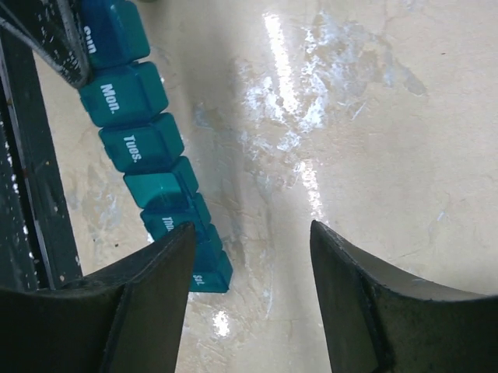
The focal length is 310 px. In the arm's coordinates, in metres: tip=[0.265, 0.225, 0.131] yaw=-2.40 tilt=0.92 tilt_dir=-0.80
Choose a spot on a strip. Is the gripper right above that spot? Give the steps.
Strip: pixel (149, 148)
Where the gripper would land: (259, 217)
Error right in the image ~ -0.057 m
Error up in the image ~ 0.041 m
Image right, in the arm's axes = (cos(yaw), sin(yaw)) = (cos(-2.40), sin(-2.40)) = (-0.737, -0.675)
Image up, in the arm's axes = (-sin(yaw), cos(yaw)) = (0.675, -0.737)
Move = error right * image right + error up * image up = -0.057 * (-0.737, -0.675) + 0.041 * (0.675, -0.737) = (0.070, 0.008) m
New position = tip + move = (0.265, 0.225) + (0.070, 0.008) = (0.335, 0.233) m
Length of the move = sqrt(0.070**2 + 0.008**2) = 0.070 m
Lined up (within 0.02 m)? 0.070 >= 0.02, so no
